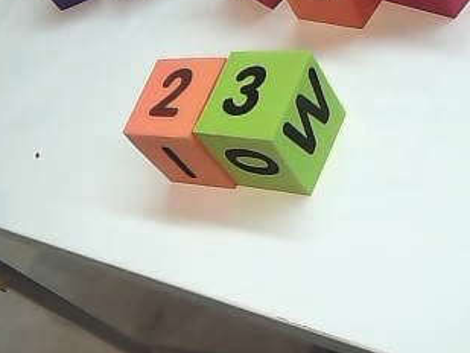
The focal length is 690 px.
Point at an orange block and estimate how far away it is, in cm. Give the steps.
Pixel: (178, 90)
Edges: (171, 60), (182, 182)
Span in pixels = √((182 − 171)² + (182 − 60)²) = 122 px
Real span ≈ 6.7 cm
Distance from the camera = focal length × real span ÷ span in pixels = 690 × 6.7 ÷ 122 = 37.9 cm
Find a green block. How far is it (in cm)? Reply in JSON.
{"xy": [269, 122], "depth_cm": 32.6}
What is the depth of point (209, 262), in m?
0.374
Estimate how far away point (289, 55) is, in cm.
33.9
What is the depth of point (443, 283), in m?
0.301
